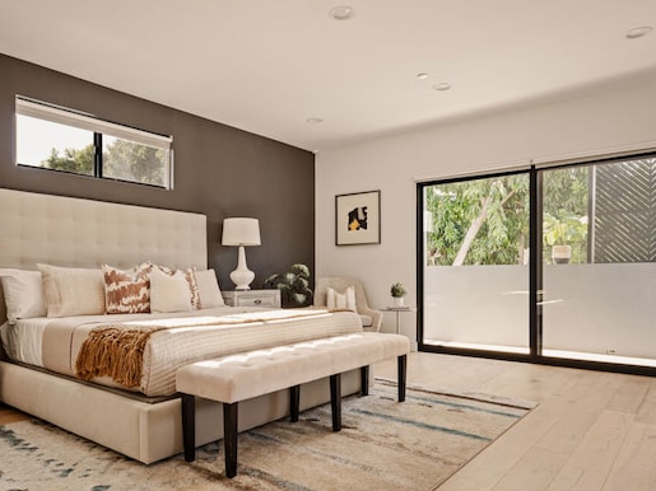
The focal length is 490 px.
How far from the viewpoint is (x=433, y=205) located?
5819 mm

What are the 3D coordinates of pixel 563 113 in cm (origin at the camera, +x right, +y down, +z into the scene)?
(227, -127, 479)

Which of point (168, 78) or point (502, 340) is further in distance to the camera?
point (502, 340)

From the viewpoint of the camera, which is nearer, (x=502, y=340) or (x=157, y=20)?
(x=157, y=20)

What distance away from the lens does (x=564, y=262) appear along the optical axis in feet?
16.0

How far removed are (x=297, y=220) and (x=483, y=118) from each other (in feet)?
8.45

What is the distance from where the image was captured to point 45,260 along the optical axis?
12.3 feet

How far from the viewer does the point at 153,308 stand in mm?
3790

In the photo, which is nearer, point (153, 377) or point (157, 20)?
point (153, 377)

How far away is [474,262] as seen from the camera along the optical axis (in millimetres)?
5480

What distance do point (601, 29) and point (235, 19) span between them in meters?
2.46

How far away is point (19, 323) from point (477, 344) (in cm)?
432

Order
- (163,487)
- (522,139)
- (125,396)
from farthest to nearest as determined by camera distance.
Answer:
(522,139), (125,396), (163,487)

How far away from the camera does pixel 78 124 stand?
13.5 feet

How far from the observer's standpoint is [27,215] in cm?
363

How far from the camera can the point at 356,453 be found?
2480 millimetres

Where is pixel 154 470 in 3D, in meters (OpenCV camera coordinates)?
(-0.79, 1.02, 2.22)

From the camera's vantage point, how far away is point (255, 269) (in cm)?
579

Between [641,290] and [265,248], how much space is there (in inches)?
151

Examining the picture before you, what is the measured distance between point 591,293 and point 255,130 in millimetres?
3917

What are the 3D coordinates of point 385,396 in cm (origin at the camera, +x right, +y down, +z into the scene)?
(41, 109, 358)

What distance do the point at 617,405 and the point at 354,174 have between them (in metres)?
3.88

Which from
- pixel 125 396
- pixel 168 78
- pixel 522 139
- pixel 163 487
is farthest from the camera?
pixel 522 139
